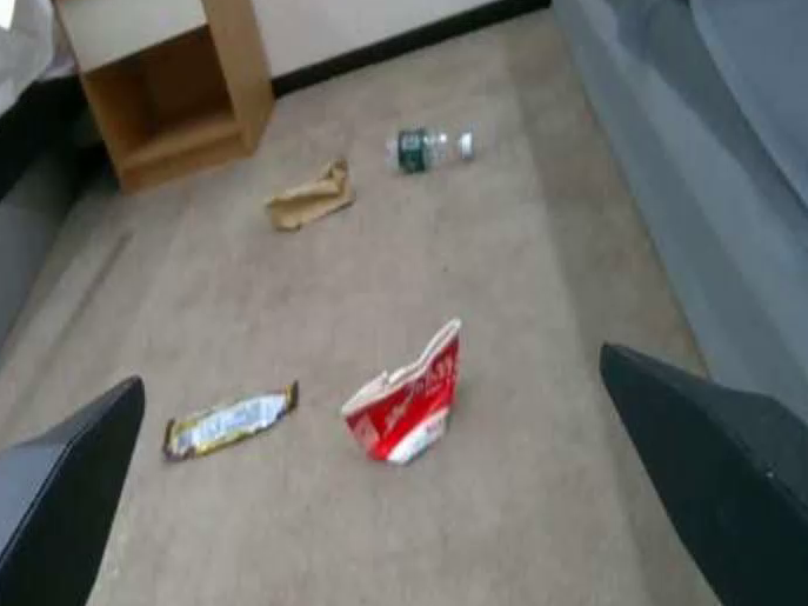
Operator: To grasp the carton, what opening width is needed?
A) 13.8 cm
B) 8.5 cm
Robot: B
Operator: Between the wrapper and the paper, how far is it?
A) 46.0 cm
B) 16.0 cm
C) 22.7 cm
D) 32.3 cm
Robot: A
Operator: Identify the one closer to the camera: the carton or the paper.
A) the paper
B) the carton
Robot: B
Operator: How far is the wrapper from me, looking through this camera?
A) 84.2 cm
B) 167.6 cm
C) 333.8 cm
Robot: A
